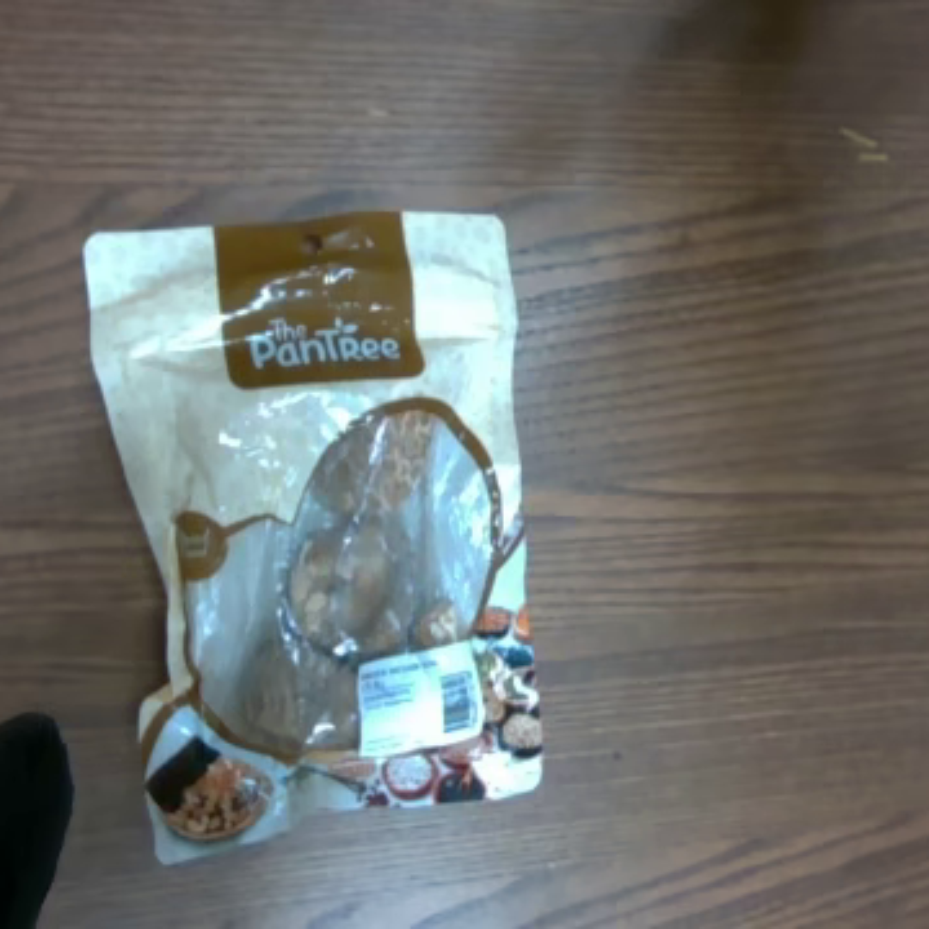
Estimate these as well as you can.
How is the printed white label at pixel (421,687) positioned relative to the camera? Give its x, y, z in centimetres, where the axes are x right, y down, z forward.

(-2.8, 8.2, 31.3)

